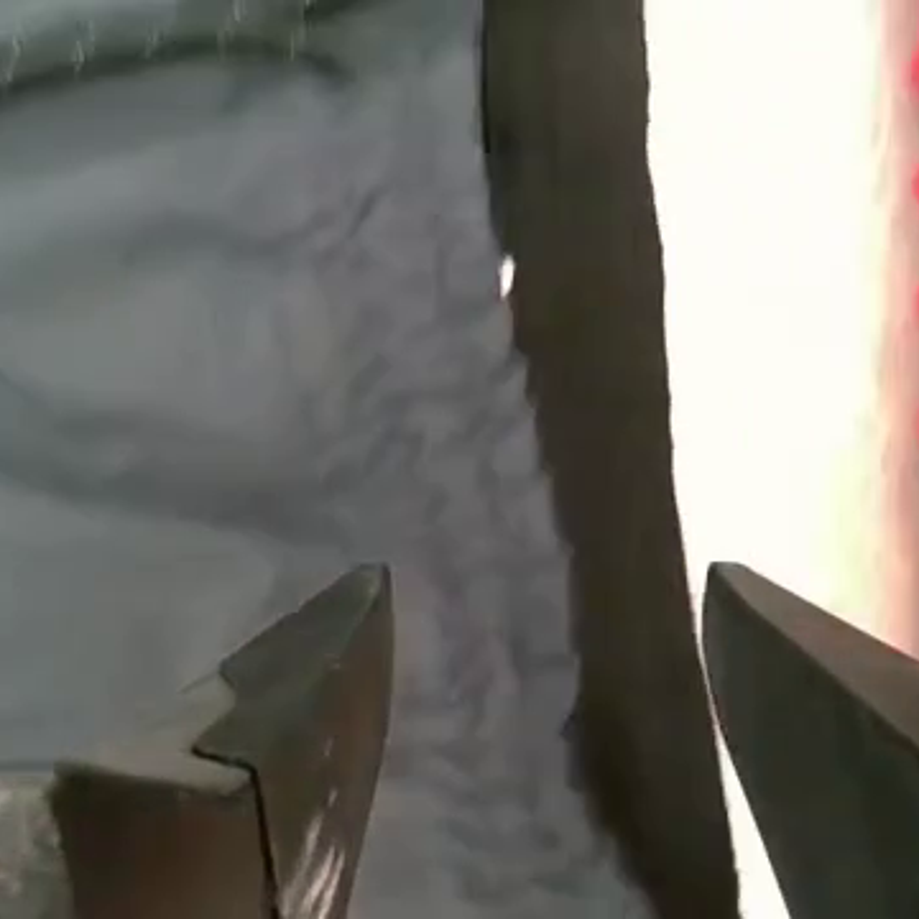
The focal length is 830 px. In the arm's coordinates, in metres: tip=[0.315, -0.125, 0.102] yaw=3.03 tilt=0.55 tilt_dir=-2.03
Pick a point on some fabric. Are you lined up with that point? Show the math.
Fabric: at (85, 373)
Spot straight below the gripper: (431, 599)
Offset right in the picture ~ -0.080 m
Offset up in the picture ~ 0.049 m
Picture right, in the arm's axes = (cos(yaw), sin(yaw)) = (cos(3.03), sin(3.03)) = (-0.994, 0.111)
Picture up, in the arm's axes = (-sin(yaw), cos(yaw)) = (-0.111, -0.994)
Move = offset right * picture right + offset up * picture up = -0.080 * (-0.994, 0.111) + 0.049 * (-0.111, -0.994) = (0.074, -0.058) m
Target = tip + move = (0.315, -0.125) + (0.074, -0.058) = (0.389, -0.183) m
Distance to move = sqrt(0.074**2 + (-0.058)**2) = 0.094 m
Lined up (within 0.02 m)? 0.094 >= 0.02, so no
